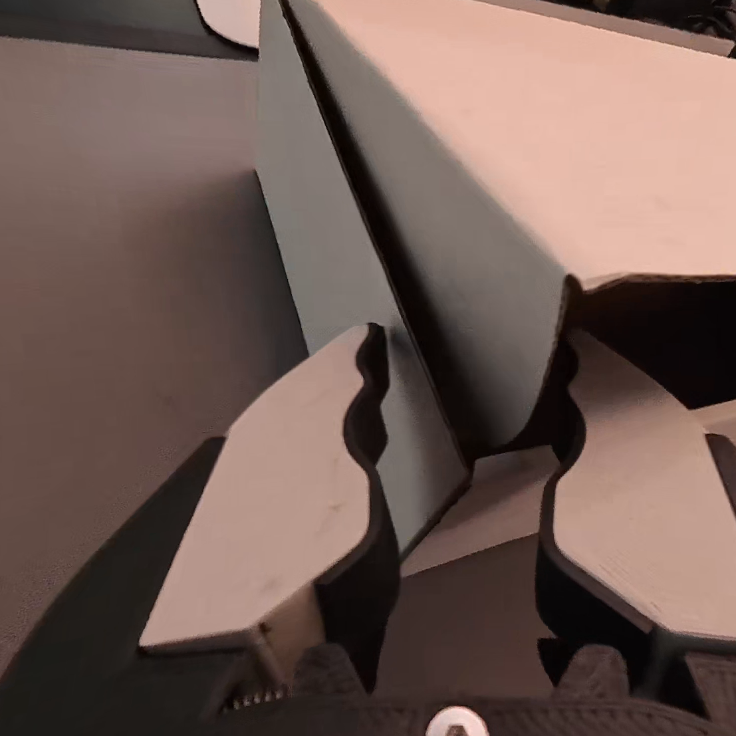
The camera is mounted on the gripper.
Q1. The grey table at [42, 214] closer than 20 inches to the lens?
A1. Yes

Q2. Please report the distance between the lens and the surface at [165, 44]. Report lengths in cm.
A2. 36.0 centimeters

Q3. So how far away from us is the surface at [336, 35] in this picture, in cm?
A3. 16.0 centimeters

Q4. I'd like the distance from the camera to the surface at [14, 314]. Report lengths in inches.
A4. 9.4 inches

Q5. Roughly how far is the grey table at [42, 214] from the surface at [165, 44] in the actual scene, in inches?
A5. 6.3 inches

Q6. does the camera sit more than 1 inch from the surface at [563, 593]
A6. Yes

